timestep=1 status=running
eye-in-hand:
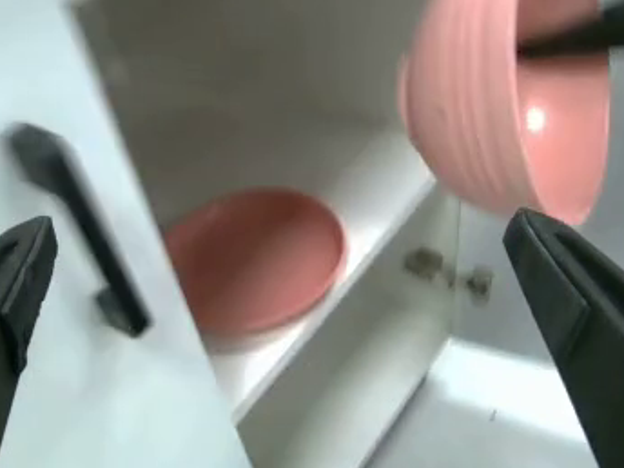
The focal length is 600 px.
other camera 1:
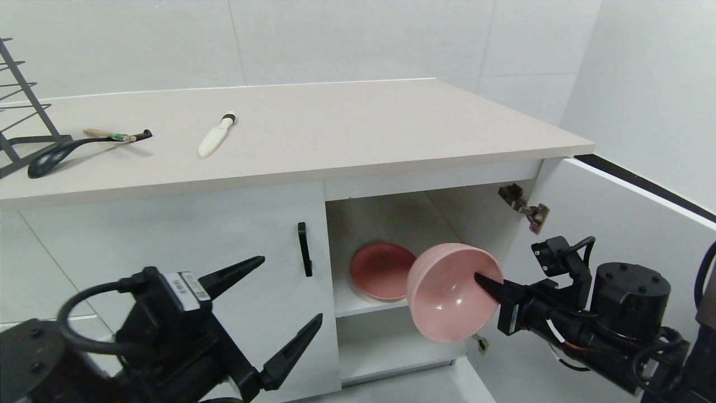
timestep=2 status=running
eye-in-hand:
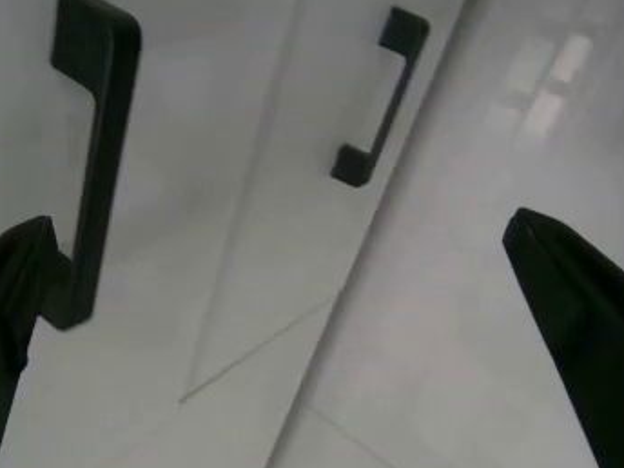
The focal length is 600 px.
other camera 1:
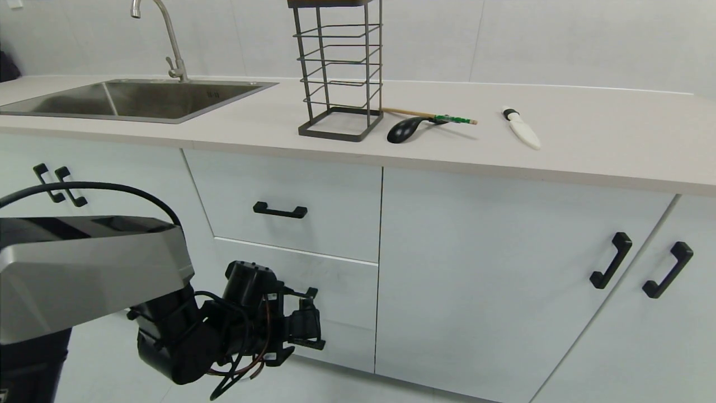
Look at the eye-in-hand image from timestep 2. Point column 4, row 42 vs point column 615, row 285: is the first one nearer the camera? no
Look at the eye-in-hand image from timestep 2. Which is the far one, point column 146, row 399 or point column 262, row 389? point column 262, row 389
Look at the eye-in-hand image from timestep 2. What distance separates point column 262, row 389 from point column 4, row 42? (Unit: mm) 312 mm
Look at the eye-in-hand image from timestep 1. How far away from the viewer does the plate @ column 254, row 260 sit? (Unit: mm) 509 mm
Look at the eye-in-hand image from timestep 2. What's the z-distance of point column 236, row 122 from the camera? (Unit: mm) 230 mm
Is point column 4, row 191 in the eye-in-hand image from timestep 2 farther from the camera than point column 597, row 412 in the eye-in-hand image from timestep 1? yes
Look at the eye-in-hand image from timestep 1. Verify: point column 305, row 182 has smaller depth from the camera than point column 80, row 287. no
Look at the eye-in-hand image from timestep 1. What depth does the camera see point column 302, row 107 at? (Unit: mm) 687 mm
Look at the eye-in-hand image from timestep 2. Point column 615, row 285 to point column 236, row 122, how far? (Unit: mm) 157 mm
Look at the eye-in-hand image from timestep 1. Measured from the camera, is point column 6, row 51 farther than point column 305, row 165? no
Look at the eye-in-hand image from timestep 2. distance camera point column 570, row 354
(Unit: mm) 110 mm
